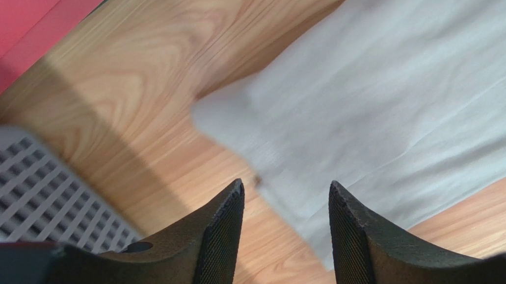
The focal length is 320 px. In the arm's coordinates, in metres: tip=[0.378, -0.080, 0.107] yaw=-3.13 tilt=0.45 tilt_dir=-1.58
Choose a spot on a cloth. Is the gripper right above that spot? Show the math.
Cloth: at (432, 88)
Going straight down, the gripper lands at: (285, 119)
Offset right in the picture ≈ 0.106 m
Offset up in the picture ≈ 0.024 m
Picture right, in the arm's axes = (cos(yaw), sin(yaw)) = (cos(-3.13), sin(-3.13)) = (-1.000, -0.012)
Picture up, in the arm's axes = (-sin(yaw), cos(yaw)) = (0.012, -1.000)
Move = offset right · picture right + offset up · picture up = 0.106 · (-1.000, -0.012) + 0.024 · (0.012, -1.000) = (-0.106, -0.025) m
Goal = tip + move = (0.378, -0.080) + (-0.106, -0.025) = (0.272, -0.105) m
Length of the move = √((-0.106)² + (-0.025)²) = 0.109 m
Lined up (within 0.02 m)? 0.109 ≥ 0.02, so no
